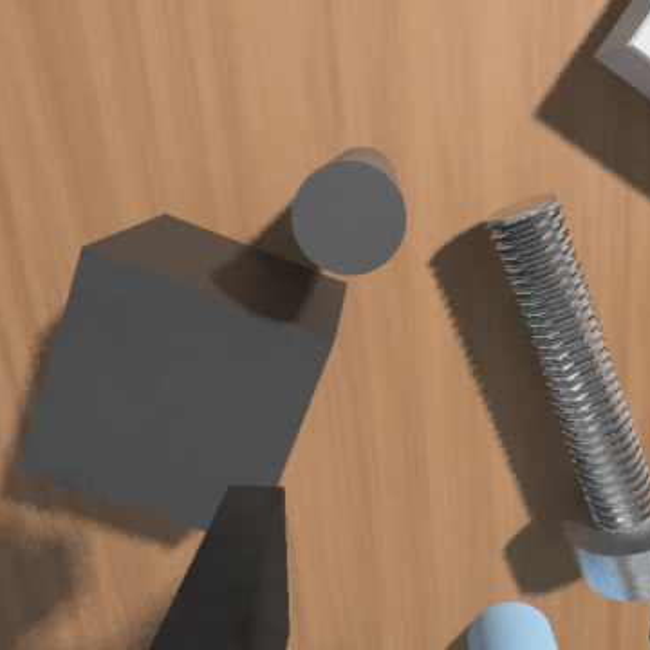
Does the TCP fall short of the bolt near <585, 405> after 2 in along its heading? (yes/no)
Answer:
Yes
teleop check: sideways distance from claw to the bolt near <585, 405>? [inches]
Answer:
Right: 1.6 in
The gripper needs to line up with the cylinder near <351, 213>; what side-to-side move does that take? [inches]
Answer:
Left: 0.7 in
How far is the cube near <181, 369> from the end effector fingertips? [inches]
Answer:
3.3 in
